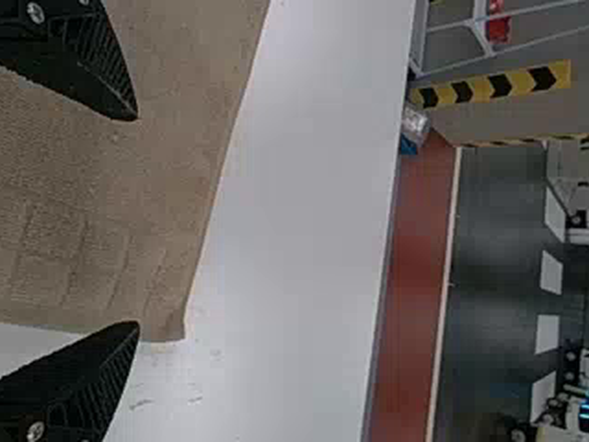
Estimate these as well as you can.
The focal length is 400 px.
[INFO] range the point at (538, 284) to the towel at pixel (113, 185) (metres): 6.465
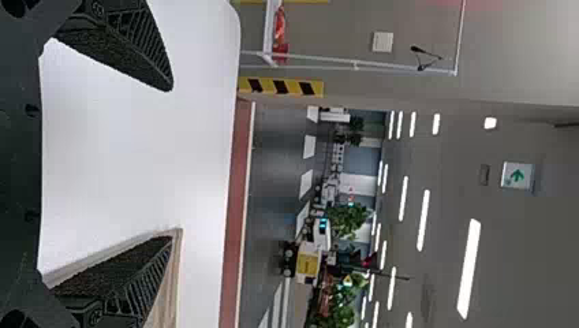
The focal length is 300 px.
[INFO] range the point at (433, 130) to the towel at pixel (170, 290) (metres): 6.718
